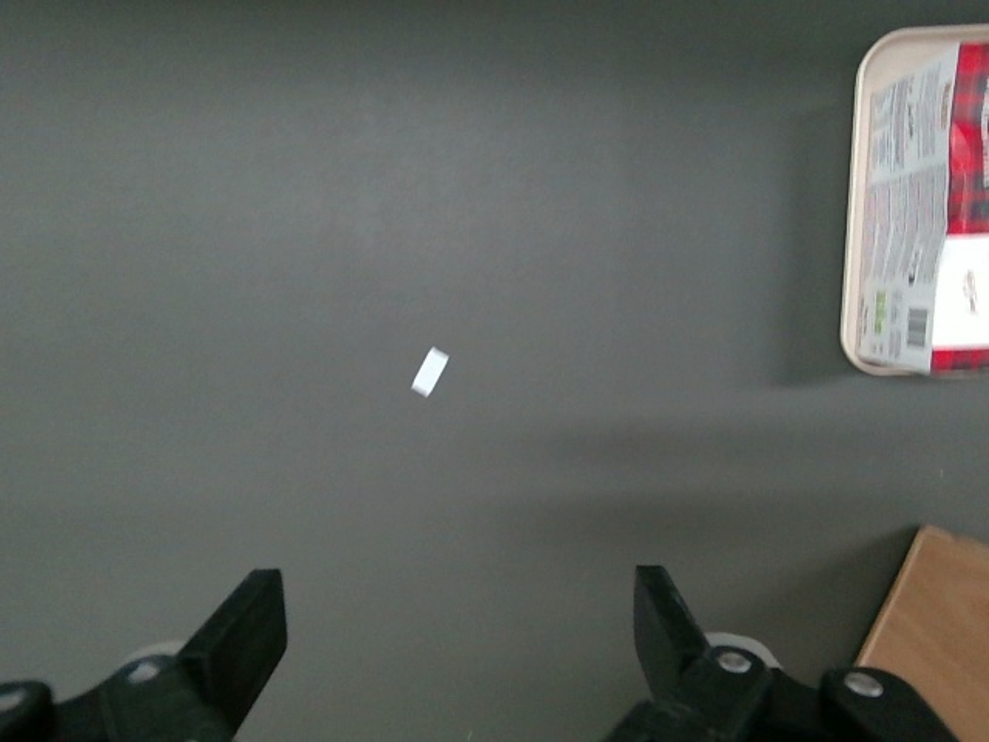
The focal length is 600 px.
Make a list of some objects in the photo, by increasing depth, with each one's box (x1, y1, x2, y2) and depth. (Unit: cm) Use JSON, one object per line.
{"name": "red white package", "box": [855, 43, 989, 374], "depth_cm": 41.5}
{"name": "beige plastic tray", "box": [841, 25, 989, 376], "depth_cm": 46.5}
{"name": "brown wooden block", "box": [858, 527, 989, 742], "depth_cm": 47.9}
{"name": "small white rectangle", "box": [411, 348, 448, 397], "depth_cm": 51.8}

